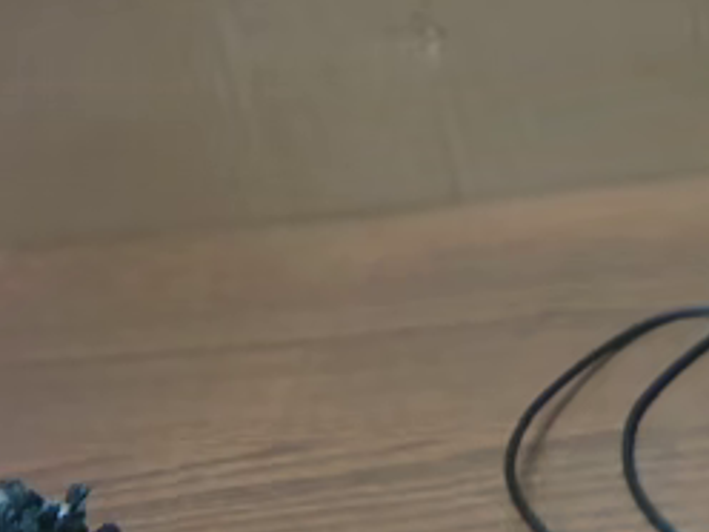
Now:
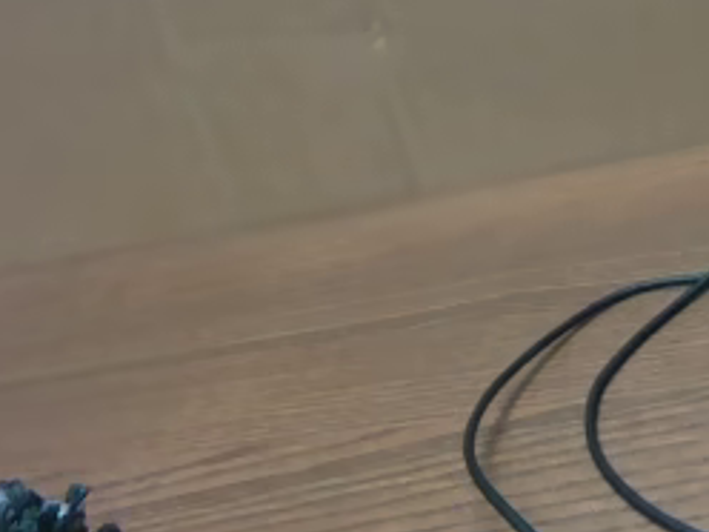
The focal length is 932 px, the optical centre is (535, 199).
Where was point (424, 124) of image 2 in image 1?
[472, 131]
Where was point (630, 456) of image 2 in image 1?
[665, 487]
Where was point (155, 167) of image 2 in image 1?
[206, 156]
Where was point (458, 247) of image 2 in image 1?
[500, 257]
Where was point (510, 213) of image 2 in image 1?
[552, 226]
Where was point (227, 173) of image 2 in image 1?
[275, 166]
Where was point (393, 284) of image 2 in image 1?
[434, 291]
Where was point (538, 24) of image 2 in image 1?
[593, 41]
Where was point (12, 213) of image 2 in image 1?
[64, 191]
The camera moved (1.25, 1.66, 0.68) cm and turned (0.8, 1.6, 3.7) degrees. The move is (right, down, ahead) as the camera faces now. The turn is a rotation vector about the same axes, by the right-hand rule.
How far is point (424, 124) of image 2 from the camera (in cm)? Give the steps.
Match in image 1: (472, 131)
Lens distortion: small
With the camera's turn undone = (472, 131) rotated by (-0.8, -1.6, -3.7) degrees = (442, 149)
Parallax in y = 149 - 124 = 25 px
Pixels from centre = 149 - 199 = -50 px
Depth = (focal length * move down - pixels from centre * move ahead) / parallax = (932 * 1.66 - (-50) * 0.68) / 25 = (1547.12 - (-34)) / 25 = 1581.12 / 25 = 63.2 cm
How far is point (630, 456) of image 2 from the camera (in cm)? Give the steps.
Match in image 1: (665, 487)
Lens distortion: small
With the camera's turn undone = (665, 487) rotated by (-0.8, -1.6, -3.7) degrees = (658, 492)
Parallax in y = 492 - 456 = 36 px
Pixels from centre = 492 - 199 = 293 px
Depth = (focal length * move down - pixels from centre * move ahead) / parallax = (932 * 1.66 - 293 * 0.68) / 36 = (1547.12 - 199.24) / 36 = 1347.88 / 36 = 37.4 cm
